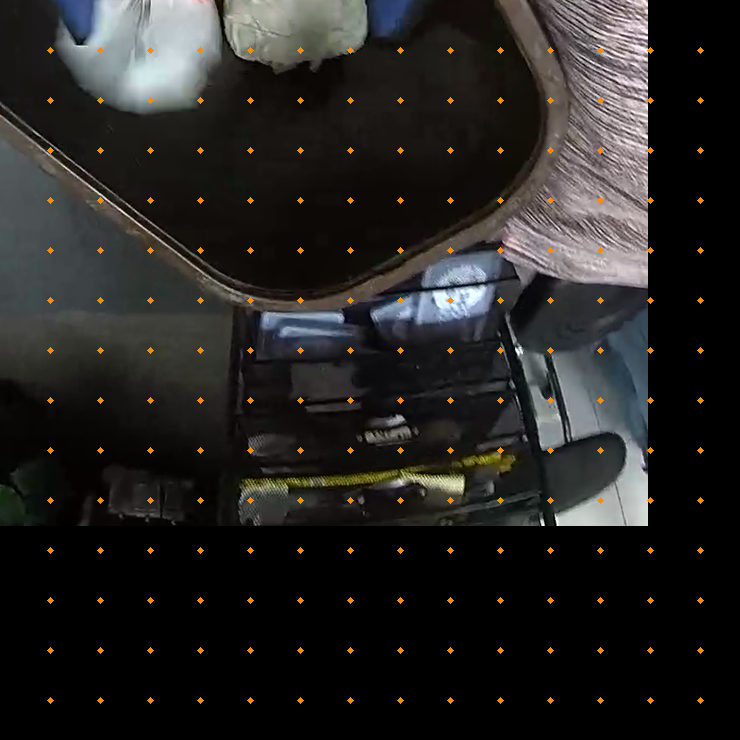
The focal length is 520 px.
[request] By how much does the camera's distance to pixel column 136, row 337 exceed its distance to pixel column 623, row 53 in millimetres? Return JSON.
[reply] {"answer_mm": 1403}
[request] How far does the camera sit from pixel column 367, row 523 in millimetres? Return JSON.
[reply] {"answer_mm": 487}
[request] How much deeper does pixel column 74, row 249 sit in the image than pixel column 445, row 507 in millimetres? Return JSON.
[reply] {"answer_mm": 707}
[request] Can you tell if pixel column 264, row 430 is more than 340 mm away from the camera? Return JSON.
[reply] {"answer": true}
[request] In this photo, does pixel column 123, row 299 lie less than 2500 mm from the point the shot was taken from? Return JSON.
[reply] {"answer": true}
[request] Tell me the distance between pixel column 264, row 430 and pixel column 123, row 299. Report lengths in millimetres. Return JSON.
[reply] {"answer_mm": 953}
